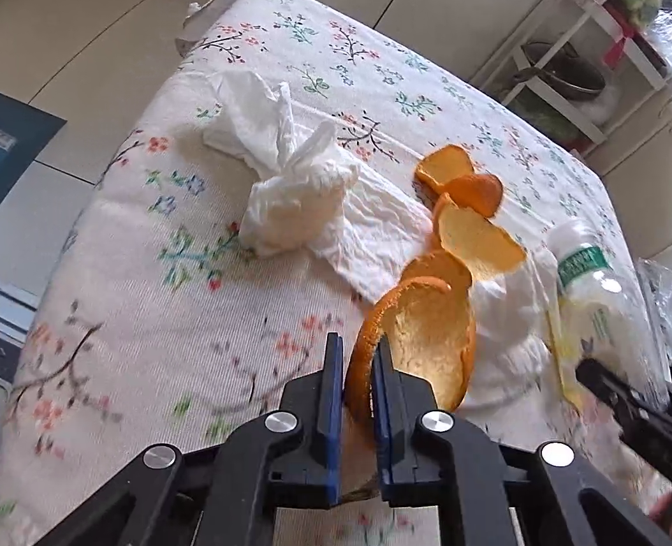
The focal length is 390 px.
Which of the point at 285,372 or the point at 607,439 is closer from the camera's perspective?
the point at 285,372

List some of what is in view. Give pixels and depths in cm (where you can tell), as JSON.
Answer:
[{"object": "tissue", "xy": [290, 189], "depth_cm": 16.5}, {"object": "clear bottle", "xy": [589, 289]}, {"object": "worktop", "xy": [149, 315], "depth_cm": 13.8}, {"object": "orange peels", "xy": [467, 199], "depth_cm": 23.4}]

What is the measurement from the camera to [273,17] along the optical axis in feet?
0.852

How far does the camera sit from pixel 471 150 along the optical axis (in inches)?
11.98

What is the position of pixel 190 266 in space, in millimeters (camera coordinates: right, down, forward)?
(-61, -2, 156)

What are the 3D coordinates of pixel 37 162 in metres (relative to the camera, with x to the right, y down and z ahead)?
(-0.535, -0.183, 0.529)

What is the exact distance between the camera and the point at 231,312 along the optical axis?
0.511 ft

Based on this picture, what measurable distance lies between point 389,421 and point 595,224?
406mm

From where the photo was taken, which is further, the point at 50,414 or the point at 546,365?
the point at 546,365

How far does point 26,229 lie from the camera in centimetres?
48.3

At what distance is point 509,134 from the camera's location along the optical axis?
1.169 feet

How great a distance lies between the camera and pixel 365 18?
101.6cm

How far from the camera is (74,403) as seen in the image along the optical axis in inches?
4.31

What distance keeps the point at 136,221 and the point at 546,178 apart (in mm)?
368

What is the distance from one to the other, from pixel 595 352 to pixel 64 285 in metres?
0.299

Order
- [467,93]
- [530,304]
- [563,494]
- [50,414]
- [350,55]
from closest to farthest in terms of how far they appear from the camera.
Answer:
[563,494] < [50,414] < [530,304] < [350,55] < [467,93]

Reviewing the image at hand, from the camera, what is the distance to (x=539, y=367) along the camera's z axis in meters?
0.221

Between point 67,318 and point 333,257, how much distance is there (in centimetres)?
12.0
